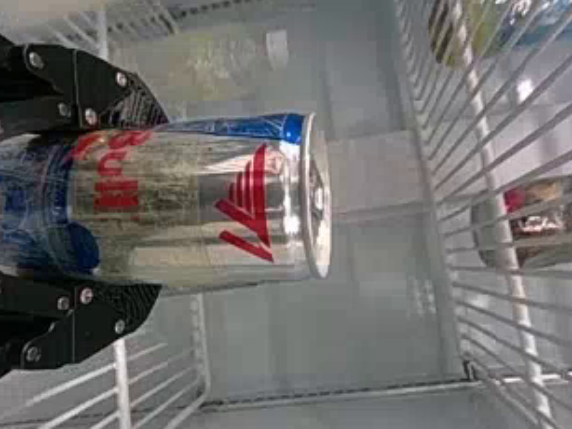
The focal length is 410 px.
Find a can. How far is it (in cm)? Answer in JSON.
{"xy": [179, 206], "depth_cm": 12.0}
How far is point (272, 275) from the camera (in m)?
0.124
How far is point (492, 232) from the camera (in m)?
0.288
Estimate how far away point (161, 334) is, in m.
0.443
